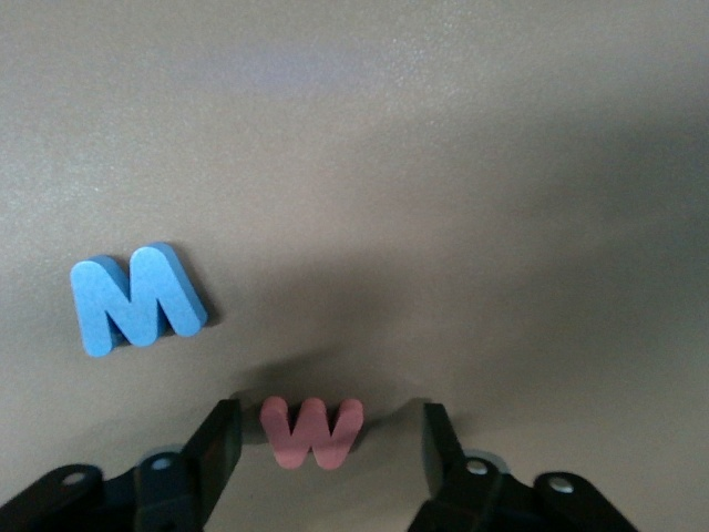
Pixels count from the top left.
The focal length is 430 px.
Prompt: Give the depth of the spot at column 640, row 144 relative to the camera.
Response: about 14.0 centimetres

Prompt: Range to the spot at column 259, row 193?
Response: about 13.7 centimetres

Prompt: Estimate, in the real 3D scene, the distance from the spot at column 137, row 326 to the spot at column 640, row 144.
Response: about 17.4 centimetres

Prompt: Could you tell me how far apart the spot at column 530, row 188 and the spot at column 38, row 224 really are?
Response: about 15.9 centimetres

